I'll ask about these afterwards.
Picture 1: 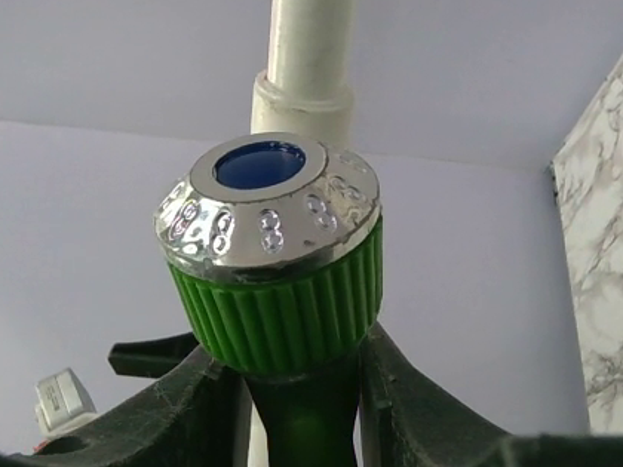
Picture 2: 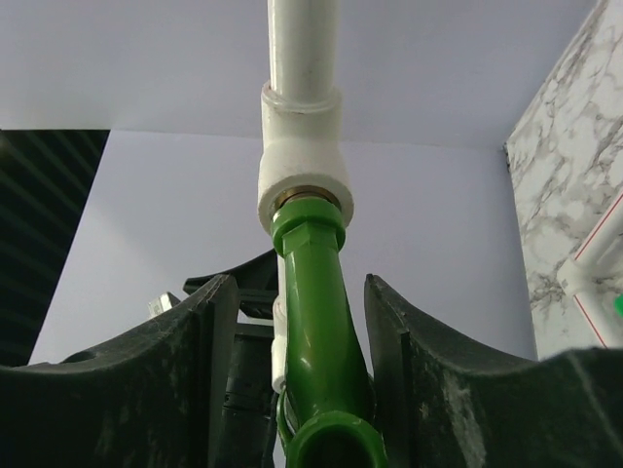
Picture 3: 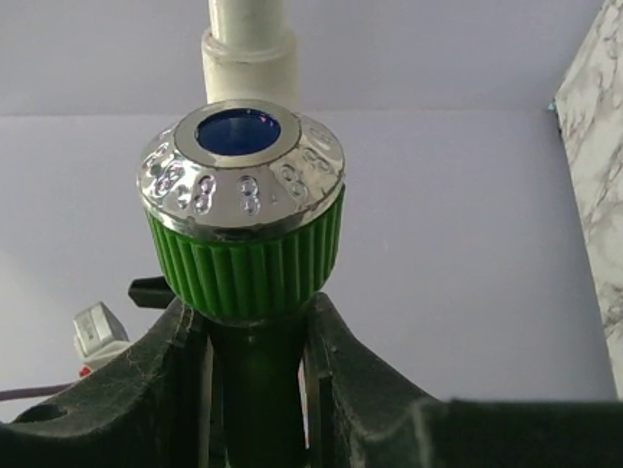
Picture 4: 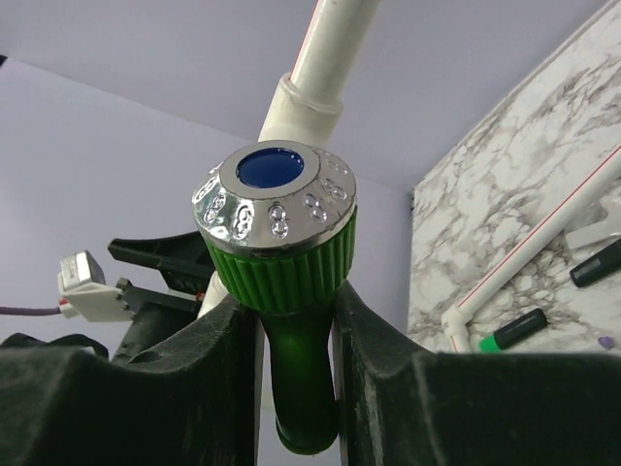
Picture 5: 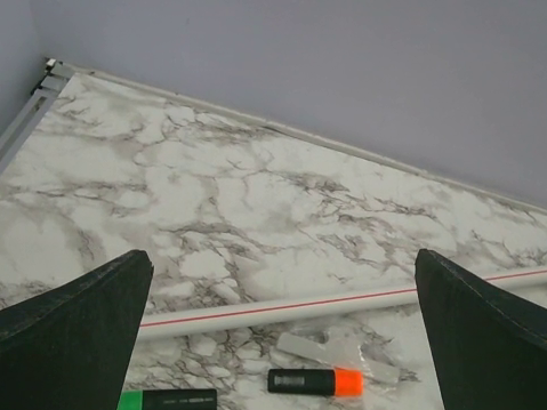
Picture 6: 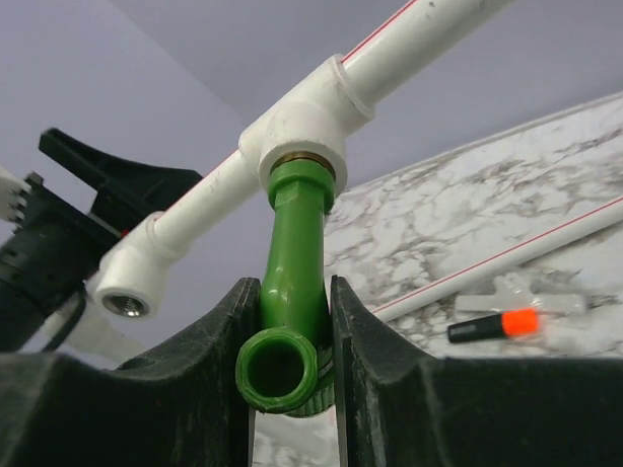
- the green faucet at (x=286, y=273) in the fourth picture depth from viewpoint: 0.089 metres
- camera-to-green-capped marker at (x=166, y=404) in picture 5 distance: 0.442 metres
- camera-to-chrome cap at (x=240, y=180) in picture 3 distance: 0.088 metres
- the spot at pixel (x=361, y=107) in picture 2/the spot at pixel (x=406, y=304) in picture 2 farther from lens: the spot at pixel (x=361, y=107) in picture 2
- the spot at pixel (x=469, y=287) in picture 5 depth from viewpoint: 0.103 metres
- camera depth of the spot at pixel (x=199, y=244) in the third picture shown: 0.088 metres
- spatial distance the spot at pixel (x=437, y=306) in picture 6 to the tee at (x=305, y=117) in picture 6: 0.457 metres
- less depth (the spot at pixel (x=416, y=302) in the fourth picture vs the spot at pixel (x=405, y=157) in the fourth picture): the spot at pixel (x=416, y=302) in the fourth picture
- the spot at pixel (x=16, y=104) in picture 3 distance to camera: 0.902 metres
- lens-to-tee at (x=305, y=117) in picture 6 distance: 0.160 metres
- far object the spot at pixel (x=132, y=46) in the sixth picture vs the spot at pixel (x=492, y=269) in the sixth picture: the spot at pixel (x=132, y=46) in the sixth picture
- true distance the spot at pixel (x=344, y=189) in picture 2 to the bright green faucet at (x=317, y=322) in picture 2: 0.067 metres
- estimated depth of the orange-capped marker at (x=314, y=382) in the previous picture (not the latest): 0.482 metres
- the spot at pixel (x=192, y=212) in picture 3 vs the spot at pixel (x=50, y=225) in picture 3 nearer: the spot at pixel (x=192, y=212) in picture 3
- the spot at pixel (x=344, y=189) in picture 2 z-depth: 0.163 metres
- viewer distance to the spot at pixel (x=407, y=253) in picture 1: 0.843 metres
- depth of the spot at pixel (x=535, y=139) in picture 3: 0.904 metres
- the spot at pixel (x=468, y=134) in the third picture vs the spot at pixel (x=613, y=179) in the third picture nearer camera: the spot at pixel (x=613, y=179) in the third picture
